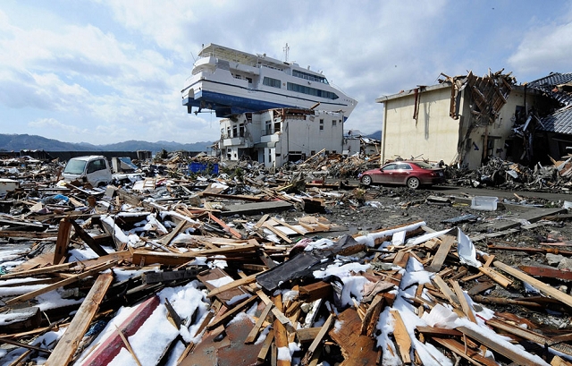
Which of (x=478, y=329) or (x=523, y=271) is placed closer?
(x=478, y=329)

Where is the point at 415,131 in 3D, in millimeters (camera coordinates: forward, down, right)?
(19719, -3984, 9925)

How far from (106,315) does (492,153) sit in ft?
77.3

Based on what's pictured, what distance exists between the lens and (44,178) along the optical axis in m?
16.2

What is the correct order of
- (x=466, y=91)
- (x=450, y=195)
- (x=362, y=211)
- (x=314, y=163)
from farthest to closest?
(x=314, y=163), (x=466, y=91), (x=450, y=195), (x=362, y=211)

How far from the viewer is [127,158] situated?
22859 millimetres

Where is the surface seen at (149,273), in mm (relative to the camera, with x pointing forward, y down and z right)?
(3301, 1161, -1753)

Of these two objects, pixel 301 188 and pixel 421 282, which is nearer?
pixel 421 282

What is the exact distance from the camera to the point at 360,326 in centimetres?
279

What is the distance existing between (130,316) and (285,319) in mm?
1719

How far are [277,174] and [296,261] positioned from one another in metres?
16.9

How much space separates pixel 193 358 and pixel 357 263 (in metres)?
2.58

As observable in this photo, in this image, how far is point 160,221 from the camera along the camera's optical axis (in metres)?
6.67

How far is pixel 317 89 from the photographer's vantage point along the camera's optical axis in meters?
48.6

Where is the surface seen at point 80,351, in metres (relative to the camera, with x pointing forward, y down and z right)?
(2.47, 1.62, -1.98)

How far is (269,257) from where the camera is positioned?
428 centimetres

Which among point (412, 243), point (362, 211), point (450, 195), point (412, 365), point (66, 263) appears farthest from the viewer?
point (450, 195)

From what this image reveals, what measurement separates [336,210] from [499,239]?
4797 mm

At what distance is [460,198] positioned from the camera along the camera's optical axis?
10.6 m

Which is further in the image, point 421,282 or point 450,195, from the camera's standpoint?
point 450,195

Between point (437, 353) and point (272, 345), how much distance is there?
1.64m

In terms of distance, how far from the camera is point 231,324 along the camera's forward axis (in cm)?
288

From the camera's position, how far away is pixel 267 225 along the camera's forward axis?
270 inches
